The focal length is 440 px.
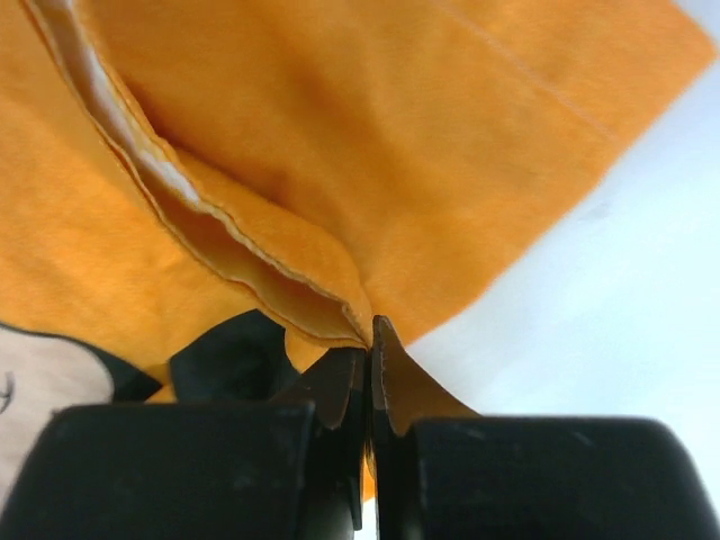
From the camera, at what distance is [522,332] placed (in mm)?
222

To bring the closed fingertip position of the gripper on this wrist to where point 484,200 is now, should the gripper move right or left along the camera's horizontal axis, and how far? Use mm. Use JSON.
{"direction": "right", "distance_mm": 50}

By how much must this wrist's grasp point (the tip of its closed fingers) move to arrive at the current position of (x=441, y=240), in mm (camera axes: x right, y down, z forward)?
(33, -33, 47)

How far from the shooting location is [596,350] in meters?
0.234

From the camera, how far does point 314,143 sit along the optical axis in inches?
6.90

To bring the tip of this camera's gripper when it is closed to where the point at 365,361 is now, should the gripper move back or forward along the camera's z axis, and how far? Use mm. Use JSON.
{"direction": "back", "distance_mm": 47}

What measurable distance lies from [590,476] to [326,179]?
0.161m

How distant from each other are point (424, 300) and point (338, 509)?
146mm

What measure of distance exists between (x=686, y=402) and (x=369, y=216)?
226 millimetres

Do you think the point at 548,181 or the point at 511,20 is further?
the point at 548,181

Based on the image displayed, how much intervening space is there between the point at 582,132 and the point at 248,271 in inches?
5.86

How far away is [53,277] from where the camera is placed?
0.580 ft

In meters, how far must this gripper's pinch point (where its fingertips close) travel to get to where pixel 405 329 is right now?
0.061

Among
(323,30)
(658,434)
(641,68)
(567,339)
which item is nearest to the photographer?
(658,434)

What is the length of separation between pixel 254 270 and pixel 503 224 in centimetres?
10.9

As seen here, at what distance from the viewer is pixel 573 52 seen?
0.567ft

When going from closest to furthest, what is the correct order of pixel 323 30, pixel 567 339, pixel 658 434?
pixel 658 434 → pixel 323 30 → pixel 567 339

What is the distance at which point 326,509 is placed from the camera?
2.18 inches

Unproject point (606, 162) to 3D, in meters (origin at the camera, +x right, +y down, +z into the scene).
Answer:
(0.106, -0.048, 0.191)

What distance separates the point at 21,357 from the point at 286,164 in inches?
5.72

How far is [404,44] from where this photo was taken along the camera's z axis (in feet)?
0.532

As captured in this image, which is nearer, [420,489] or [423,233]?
[420,489]

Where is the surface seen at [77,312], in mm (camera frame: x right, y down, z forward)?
(-122, 18, 184)

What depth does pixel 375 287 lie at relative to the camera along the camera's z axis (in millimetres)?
196

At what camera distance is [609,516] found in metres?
0.029

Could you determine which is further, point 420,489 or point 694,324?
point 694,324

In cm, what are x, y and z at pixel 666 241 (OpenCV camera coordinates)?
(14.9, -1.5, 21.6)
